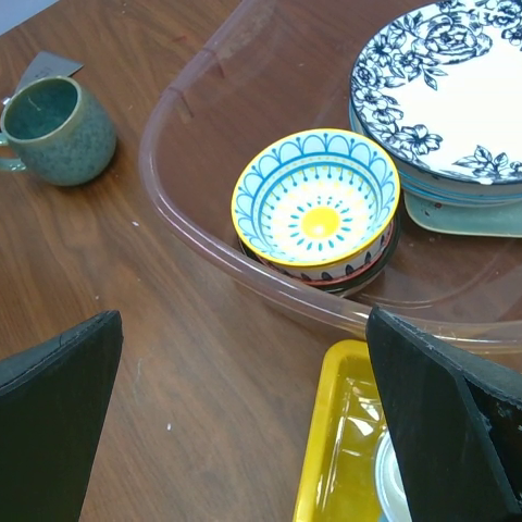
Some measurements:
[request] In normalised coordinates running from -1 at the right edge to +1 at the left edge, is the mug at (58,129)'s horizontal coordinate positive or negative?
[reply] positive
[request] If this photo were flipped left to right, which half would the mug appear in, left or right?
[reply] right
